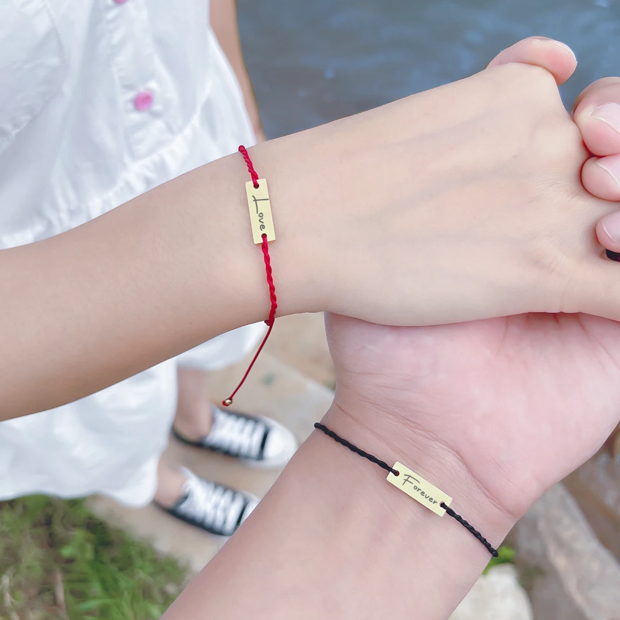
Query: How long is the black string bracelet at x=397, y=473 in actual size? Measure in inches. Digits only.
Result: 2.6
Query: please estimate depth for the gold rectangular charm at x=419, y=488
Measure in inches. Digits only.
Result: 9.0
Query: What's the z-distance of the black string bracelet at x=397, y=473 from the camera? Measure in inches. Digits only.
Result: 9.1
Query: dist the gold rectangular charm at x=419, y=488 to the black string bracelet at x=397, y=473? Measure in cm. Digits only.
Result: 0.8
